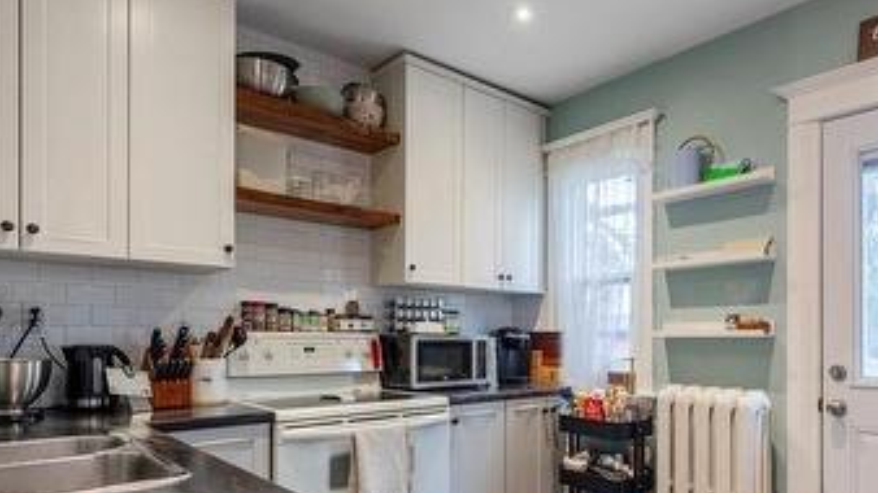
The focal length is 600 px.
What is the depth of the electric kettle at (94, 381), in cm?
215.0
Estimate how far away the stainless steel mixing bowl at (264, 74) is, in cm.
260.6
